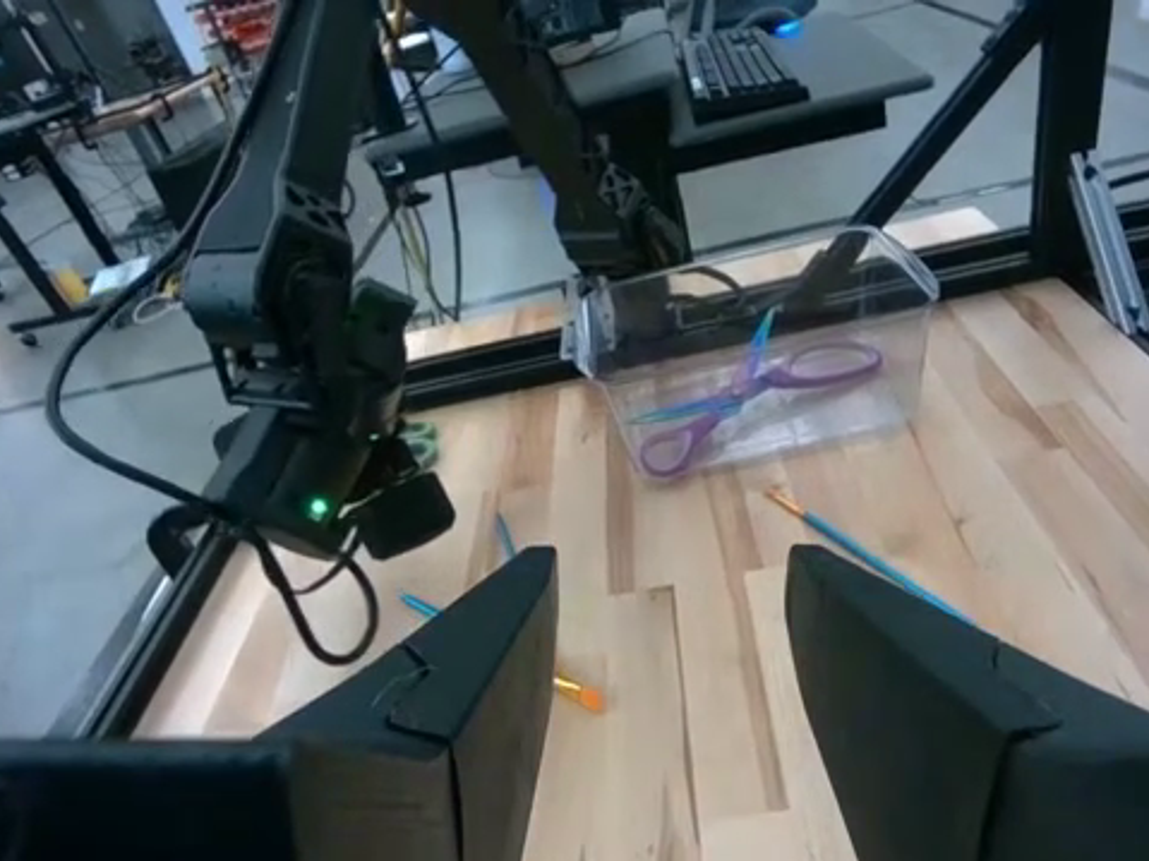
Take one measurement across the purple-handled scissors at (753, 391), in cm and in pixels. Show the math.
Physical size ≈ 16.5 cm
Edge pixels: (642, 449), (853, 340)
Apparent size = √((853 − 642)² + (449 − 340)²) = 237 px
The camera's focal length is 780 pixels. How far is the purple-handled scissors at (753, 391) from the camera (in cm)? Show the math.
Distance from the camera = focal length × physical size ÷ apparent size = 780 × 16.5 ÷ 237 = 54.3 cm
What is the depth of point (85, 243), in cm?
455.1
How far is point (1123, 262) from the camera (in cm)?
60.2
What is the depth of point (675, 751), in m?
0.400
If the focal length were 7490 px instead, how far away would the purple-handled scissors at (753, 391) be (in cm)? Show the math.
Distance from the camera = focal length × physical size ÷ apparent size = 7490 × 16.5 ÷ 237 = 521.5 cm
